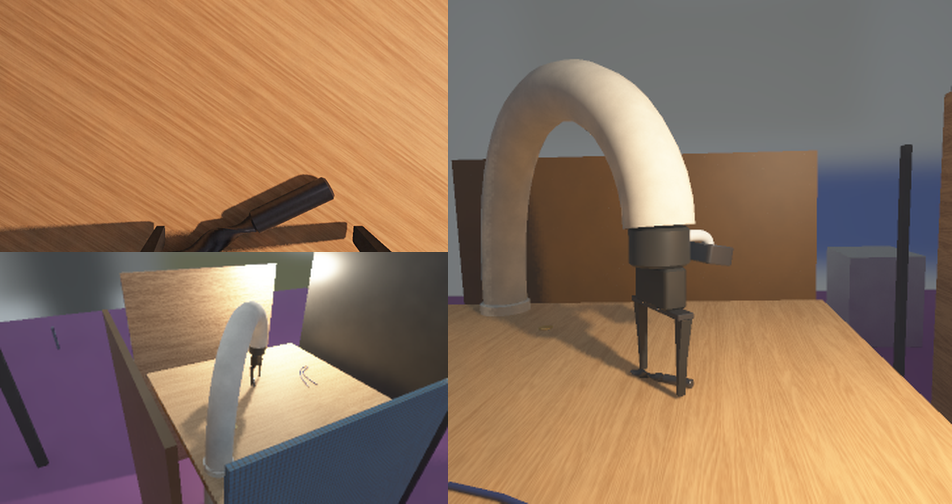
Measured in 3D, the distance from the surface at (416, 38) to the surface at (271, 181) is 8.6 centimetres.
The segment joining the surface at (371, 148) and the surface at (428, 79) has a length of 3.7 centimetres.
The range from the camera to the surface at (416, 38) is 12.4 centimetres.
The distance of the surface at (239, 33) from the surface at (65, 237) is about 12.4 centimetres.
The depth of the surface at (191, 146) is 13.3 centimetres.
